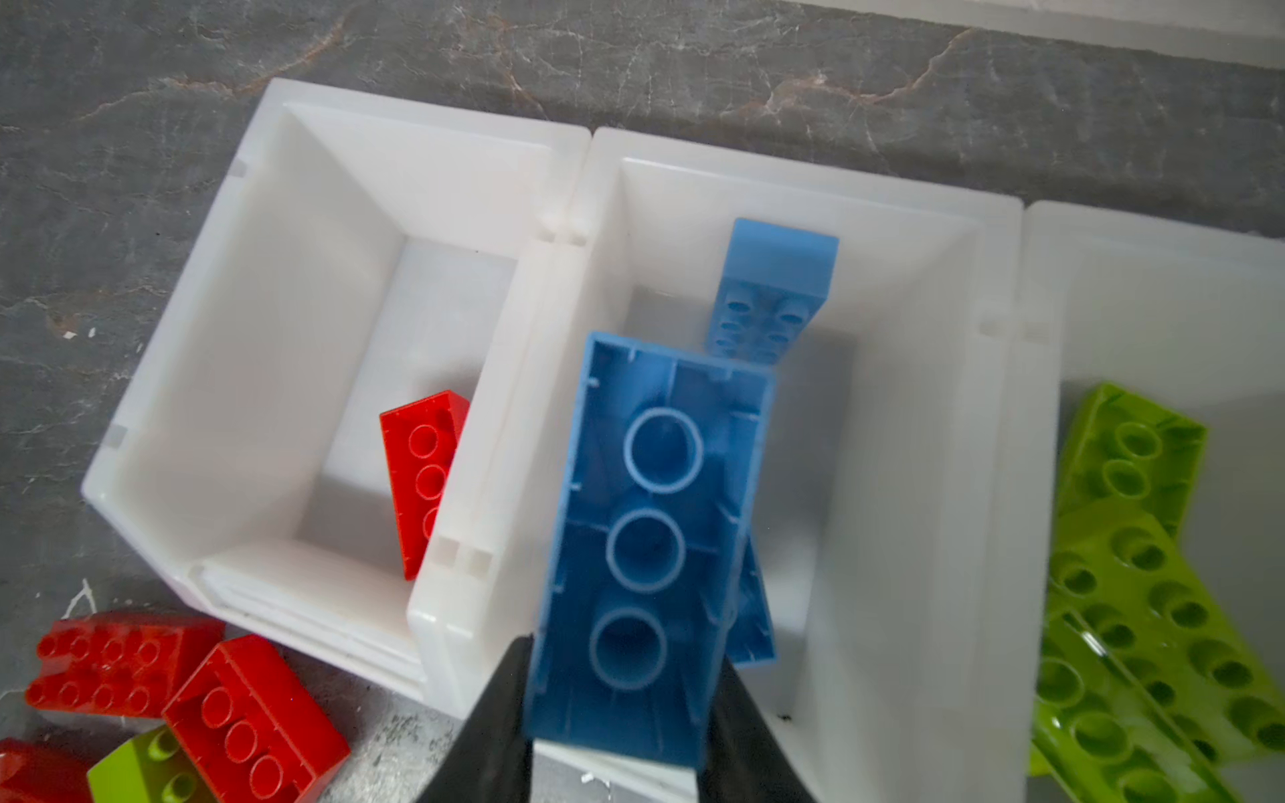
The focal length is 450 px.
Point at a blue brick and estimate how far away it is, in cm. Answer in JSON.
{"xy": [778, 265], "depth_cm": 13.7}
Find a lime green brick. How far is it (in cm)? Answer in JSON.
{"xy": [144, 773], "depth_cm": 16.2}
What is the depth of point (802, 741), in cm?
14.9
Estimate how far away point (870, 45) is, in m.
0.226
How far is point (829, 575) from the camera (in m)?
0.162
